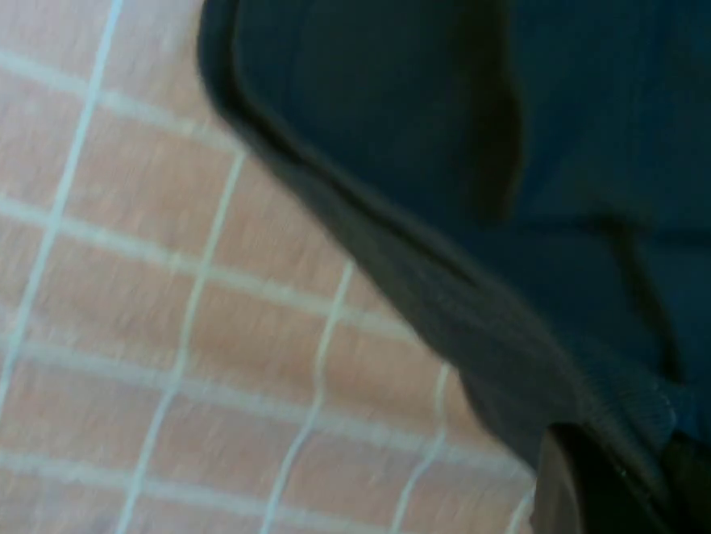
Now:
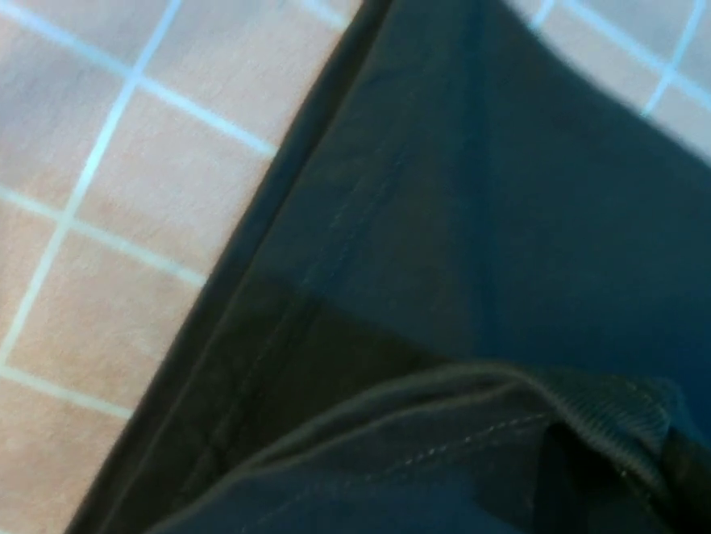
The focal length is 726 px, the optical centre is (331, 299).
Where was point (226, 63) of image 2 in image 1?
out of view
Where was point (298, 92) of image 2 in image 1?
out of view
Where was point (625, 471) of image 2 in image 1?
on the gripper
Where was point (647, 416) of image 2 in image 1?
on the gripper
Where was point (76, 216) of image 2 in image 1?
out of view
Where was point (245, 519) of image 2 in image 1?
out of view
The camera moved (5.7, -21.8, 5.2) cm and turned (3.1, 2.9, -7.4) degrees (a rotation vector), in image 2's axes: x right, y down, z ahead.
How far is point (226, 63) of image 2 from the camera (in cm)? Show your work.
In image 1: out of view, so can't triangulate
Estimated depth ≈ 19.4 cm
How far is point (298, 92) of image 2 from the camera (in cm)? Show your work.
In image 1: out of view, so can't triangulate
Estimated depth ≈ 20.2 cm
